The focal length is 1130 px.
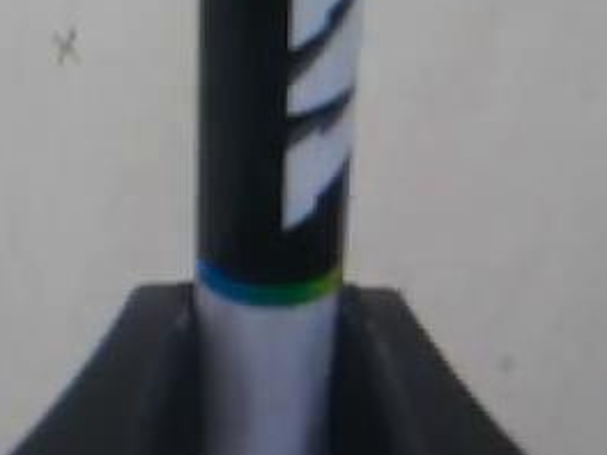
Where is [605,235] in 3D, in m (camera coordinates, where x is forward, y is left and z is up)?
(0.269, -0.070, -0.001)

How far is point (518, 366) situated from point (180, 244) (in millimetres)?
88

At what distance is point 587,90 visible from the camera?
0.257 meters

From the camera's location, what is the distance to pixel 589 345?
0.919ft

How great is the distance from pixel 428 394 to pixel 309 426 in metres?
0.020

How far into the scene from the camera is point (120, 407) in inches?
3.61

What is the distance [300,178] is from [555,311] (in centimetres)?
19.1

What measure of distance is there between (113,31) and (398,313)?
0.178 meters

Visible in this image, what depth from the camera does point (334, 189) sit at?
4.01 inches

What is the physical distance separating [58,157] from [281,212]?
197 millimetres

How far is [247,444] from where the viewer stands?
0.112 m

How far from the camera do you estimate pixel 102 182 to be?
0.287 meters

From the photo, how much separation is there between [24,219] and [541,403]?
0.138m

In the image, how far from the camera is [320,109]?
0.314 feet

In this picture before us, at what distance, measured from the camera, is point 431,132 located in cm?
26.7

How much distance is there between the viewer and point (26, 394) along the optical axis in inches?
12.35

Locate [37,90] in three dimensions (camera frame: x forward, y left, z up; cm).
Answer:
(28.1, 6.7, 3.4)

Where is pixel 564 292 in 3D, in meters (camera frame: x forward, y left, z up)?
(0.276, -0.062, -0.015)
